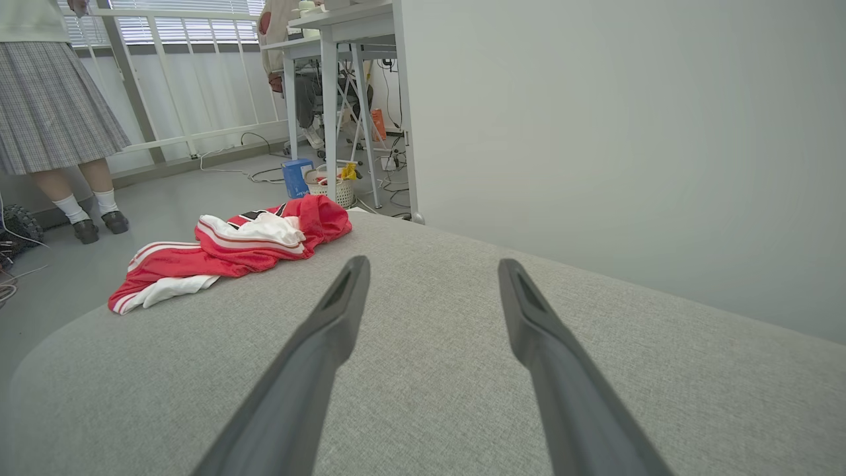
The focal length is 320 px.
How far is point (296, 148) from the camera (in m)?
1.860
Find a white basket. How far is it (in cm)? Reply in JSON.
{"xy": [345, 186], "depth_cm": 157.3}
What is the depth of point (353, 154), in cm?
241.0
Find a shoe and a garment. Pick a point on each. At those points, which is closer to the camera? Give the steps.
Shoe: at (115, 222), depth ≈ 152.6 cm
Garment: at (277, 233), depth ≈ 41.9 cm
Comparison: 41.9 < 152.6
Closer: garment
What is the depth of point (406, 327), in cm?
30.5
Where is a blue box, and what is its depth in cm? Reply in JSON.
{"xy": [295, 167], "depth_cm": 172.3}
